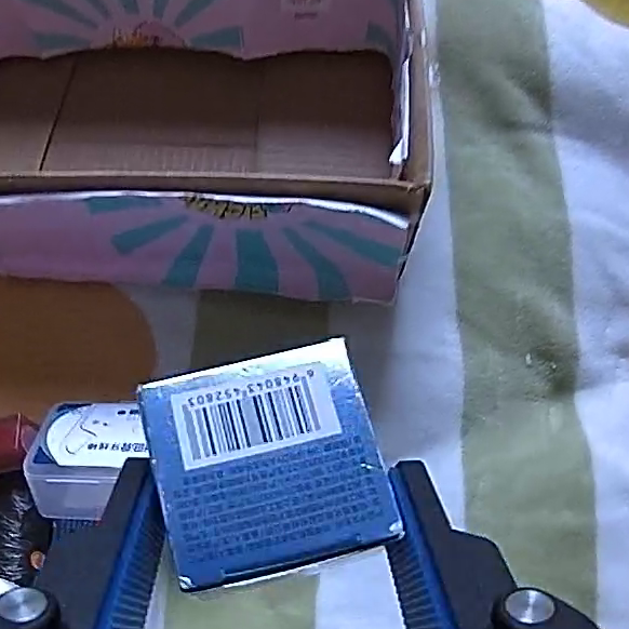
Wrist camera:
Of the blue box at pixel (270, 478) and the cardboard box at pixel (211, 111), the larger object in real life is the cardboard box.
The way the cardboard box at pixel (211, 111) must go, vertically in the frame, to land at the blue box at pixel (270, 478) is down.
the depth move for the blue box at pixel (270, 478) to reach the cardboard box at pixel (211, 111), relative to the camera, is farther
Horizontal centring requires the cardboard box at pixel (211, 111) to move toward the right.
